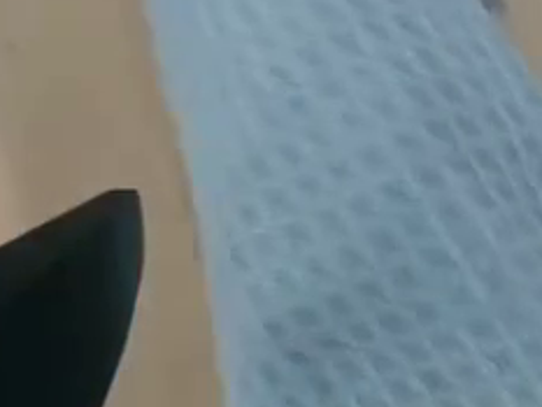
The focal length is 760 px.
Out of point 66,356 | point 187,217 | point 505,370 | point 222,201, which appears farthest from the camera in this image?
point 187,217

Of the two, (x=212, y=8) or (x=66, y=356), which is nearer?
(x=66, y=356)

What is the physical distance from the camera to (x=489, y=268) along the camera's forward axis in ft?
0.43

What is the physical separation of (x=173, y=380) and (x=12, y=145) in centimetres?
8.2

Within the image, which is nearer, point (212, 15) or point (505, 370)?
point (505, 370)

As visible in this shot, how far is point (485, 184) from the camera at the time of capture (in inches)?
5.27

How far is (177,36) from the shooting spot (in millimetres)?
165

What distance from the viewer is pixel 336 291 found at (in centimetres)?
13.7

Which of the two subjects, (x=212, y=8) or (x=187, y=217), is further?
(x=187, y=217)

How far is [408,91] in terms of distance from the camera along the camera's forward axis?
140mm

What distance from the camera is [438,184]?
0.14 m

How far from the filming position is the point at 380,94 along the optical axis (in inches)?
5.56

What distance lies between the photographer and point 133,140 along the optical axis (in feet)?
0.70

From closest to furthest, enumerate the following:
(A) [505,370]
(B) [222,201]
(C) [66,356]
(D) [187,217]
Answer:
(C) [66,356] < (A) [505,370] < (B) [222,201] < (D) [187,217]

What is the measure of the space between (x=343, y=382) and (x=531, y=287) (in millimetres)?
37

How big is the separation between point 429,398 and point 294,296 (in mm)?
29

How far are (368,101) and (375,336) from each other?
0.141ft

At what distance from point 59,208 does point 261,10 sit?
0.319 feet

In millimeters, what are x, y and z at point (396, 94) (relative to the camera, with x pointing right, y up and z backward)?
(24, 21, -141)

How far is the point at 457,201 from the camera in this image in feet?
0.44

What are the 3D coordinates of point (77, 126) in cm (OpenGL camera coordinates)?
(-5.4, 2.2, -21.8)

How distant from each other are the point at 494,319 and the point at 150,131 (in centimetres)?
11.5

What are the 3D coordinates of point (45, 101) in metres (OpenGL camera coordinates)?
(-0.064, 0.030, -0.222)
